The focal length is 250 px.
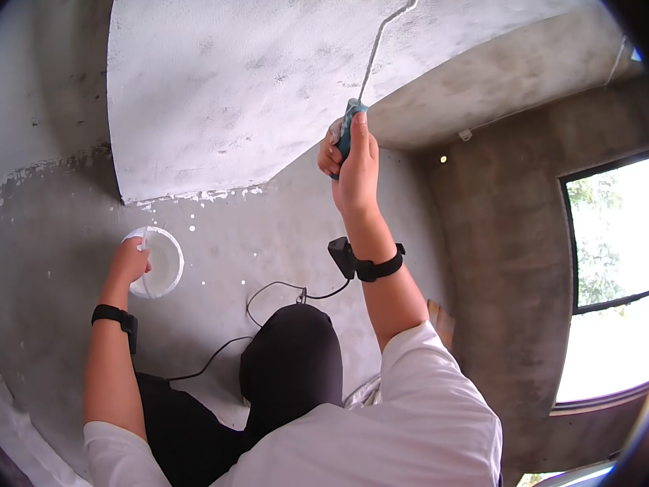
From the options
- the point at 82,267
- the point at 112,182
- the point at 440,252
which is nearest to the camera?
the point at 82,267

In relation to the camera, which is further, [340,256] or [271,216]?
[271,216]

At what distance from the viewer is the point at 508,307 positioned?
1.29 m

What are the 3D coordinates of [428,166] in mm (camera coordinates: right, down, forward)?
(782, -566, 1689)

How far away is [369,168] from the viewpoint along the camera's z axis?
11.03 inches

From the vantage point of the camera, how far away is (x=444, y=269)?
167.1cm

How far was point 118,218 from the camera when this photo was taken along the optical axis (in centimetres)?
53.1

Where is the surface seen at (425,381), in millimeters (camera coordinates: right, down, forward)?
(129, 170, 257)

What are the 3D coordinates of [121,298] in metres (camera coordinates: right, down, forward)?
(-0.305, 0.086, 0.280)

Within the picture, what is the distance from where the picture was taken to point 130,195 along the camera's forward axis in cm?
50.8

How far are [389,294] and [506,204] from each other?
1.42 metres

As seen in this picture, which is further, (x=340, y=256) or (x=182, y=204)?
(x=182, y=204)

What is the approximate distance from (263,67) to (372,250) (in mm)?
301

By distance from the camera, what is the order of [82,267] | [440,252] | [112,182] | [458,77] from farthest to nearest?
[440,252] > [458,77] > [112,182] > [82,267]

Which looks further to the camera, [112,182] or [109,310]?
[112,182]

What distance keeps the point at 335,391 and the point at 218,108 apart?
56.7 cm

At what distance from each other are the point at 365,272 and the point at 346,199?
0.12m

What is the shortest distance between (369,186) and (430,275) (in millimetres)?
1398

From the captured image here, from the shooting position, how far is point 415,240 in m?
1.42

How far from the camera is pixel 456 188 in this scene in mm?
1566

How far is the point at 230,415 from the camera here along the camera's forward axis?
610mm

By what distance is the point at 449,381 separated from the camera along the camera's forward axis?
242mm

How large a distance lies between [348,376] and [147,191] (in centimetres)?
101.7
